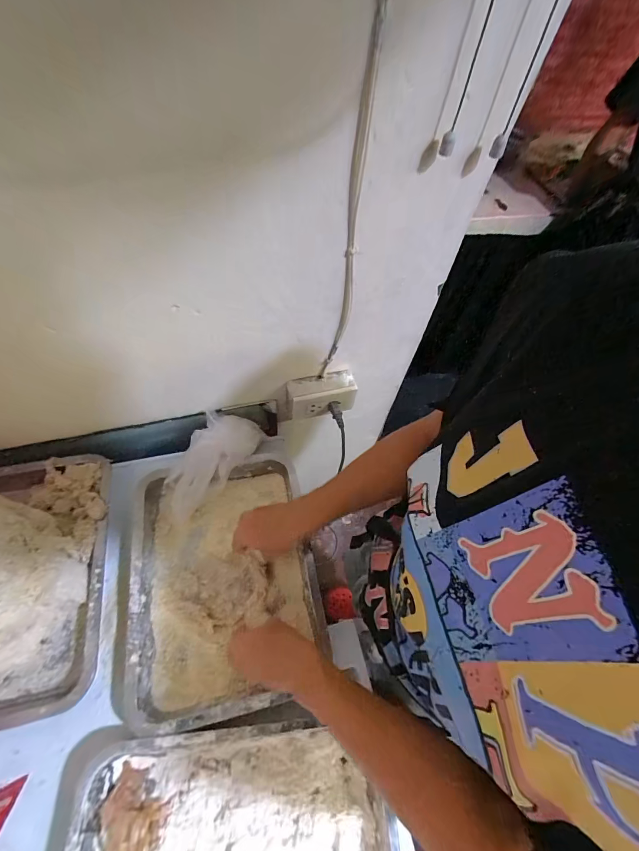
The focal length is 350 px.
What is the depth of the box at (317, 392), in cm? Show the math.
Edges: (285, 401), (357, 388)
Actual span ≈ 13.6 cm
Span in pixels = sqrt((357 - 285)^2 + (401 - 388)^2) = 73 px
Depth = focal length * actual span / span in pixels = 350 * 13.6 / 73 = 65.2 cm
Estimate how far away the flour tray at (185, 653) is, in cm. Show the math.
Edges: (167, 468), (167, 735)
Actual span ≈ 41.1 cm
Span in pixels = 735 - 468 = 267 px
Depth = focal length * actual span / span in pixels = 350 * 41.1 / 267 = 53.9 cm
